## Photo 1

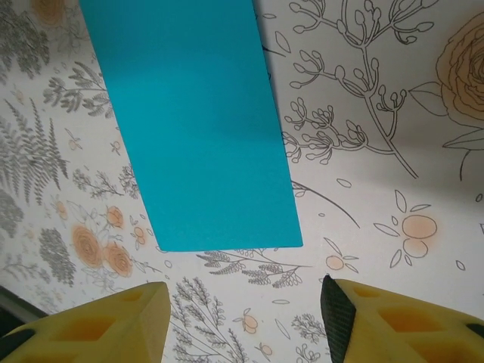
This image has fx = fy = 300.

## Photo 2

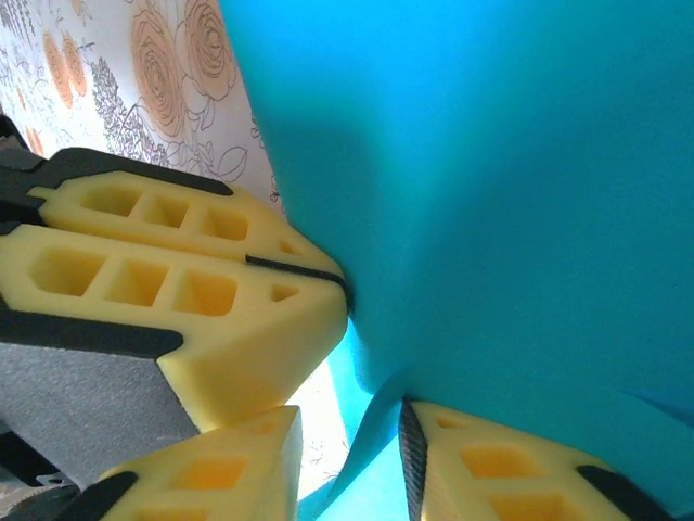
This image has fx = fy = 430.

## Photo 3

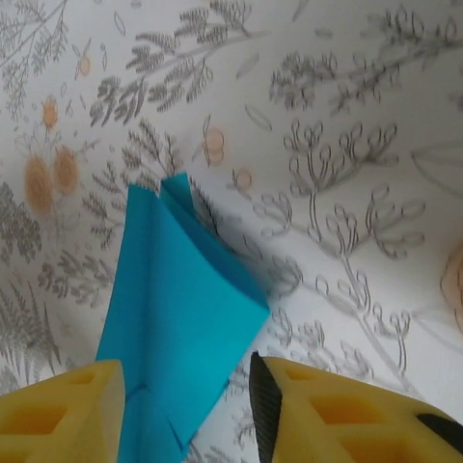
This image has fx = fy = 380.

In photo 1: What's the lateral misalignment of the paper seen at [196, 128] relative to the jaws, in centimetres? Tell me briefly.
Around 2.7 centimeters left.
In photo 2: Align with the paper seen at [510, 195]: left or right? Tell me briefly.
That's right.
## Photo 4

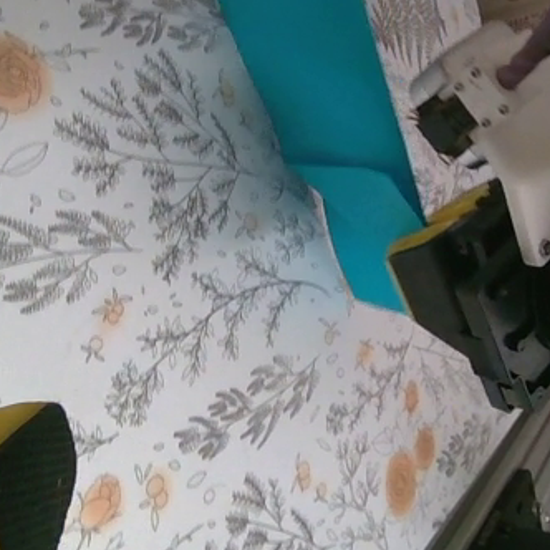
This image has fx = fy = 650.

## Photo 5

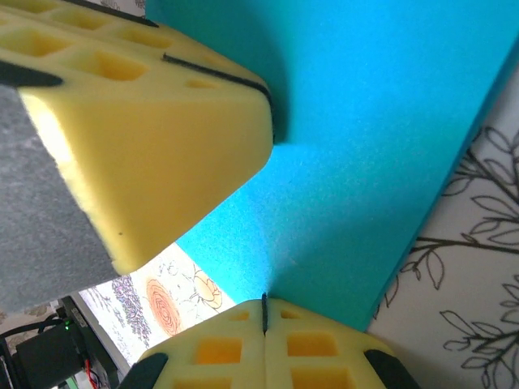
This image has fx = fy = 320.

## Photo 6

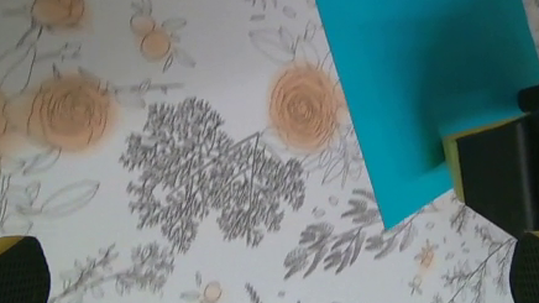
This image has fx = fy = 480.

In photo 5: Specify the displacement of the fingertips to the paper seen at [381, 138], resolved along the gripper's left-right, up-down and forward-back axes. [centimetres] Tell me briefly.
Travel 1.9 centimeters right, 5.8 centimeters up and 1.6 centimeters back.
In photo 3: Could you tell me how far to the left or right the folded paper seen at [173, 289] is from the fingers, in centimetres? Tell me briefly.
Approximately 0.6 centimeters left.
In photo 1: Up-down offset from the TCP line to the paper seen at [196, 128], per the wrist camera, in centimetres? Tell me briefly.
You need 2.9 centimeters up.
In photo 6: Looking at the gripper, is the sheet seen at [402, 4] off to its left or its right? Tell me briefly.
Hmm, right.
